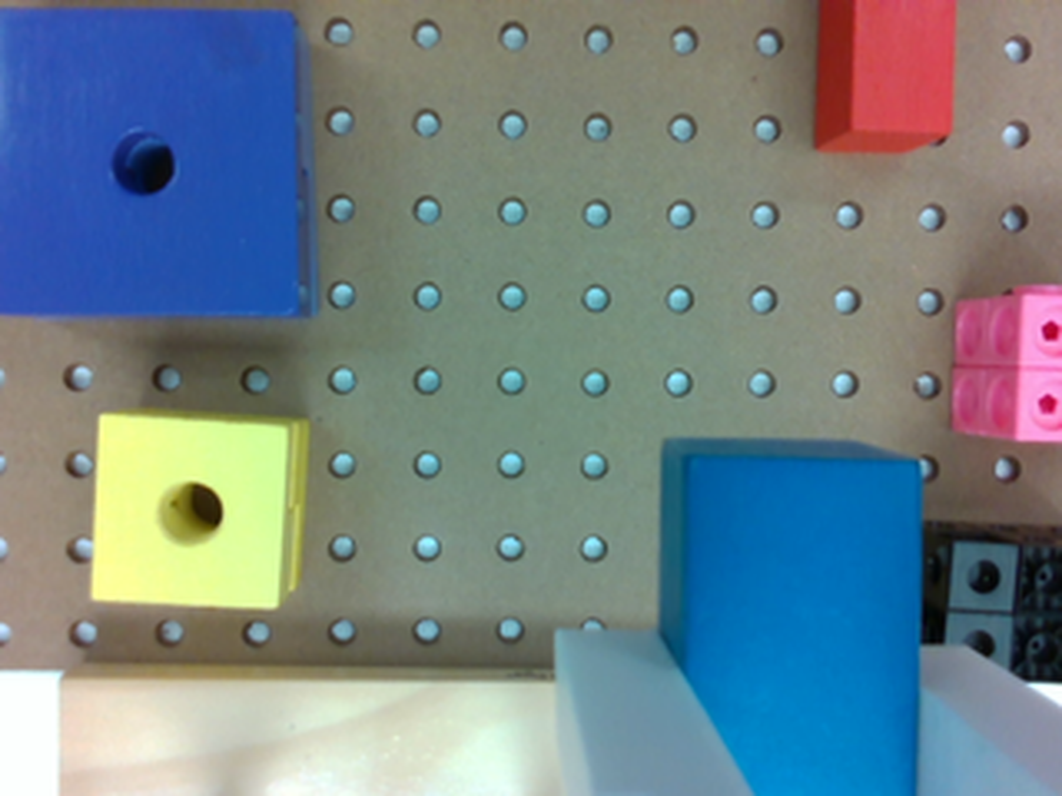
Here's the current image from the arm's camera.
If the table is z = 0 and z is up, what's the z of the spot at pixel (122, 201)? 3.0 centimetres.
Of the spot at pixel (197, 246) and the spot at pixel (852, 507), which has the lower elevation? The spot at pixel (197, 246).
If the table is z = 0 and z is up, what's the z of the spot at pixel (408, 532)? 0.0 centimetres.
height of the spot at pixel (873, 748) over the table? 18.2 centimetres.
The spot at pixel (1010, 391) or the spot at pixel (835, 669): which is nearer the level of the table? The spot at pixel (1010, 391).
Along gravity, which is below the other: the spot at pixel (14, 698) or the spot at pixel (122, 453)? The spot at pixel (14, 698).
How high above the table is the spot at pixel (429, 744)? 1.6 centimetres.
